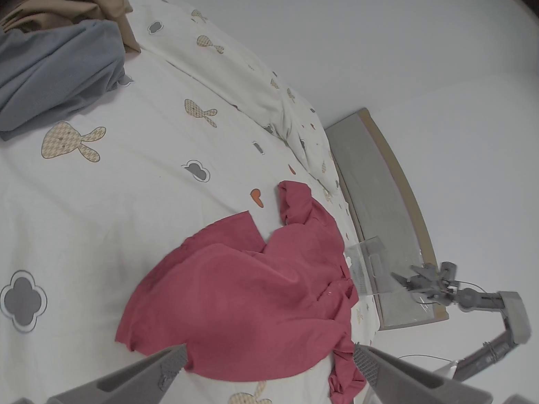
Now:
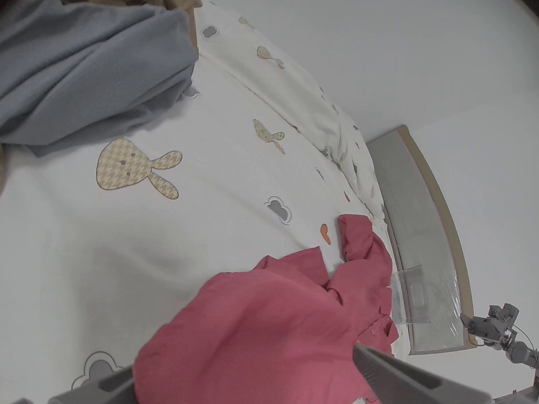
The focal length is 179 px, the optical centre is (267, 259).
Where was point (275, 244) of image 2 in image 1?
[192, 201]
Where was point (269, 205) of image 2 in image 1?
[187, 167]
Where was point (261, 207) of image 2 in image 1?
[177, 168]
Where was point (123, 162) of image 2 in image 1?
[60, 138]
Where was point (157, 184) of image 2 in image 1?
[84, 152]
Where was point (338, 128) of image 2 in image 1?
[281, 106]
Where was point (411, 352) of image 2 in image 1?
[381, 327]
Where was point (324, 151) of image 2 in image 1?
[268, 127]
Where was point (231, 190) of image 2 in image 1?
[148, 155]
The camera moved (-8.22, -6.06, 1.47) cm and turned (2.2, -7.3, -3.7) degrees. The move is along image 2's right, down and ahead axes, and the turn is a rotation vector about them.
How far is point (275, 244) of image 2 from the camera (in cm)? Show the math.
Same point in image 1: (192, 201)
Lens distortion: too large to triangulate
Estimated depth ≈ 22.7 cm
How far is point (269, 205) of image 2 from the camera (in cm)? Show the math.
Same point in image 1: (187, 167)
Lens distortion: too large to triangulate
Estimated depth ≈ 24.0 cm
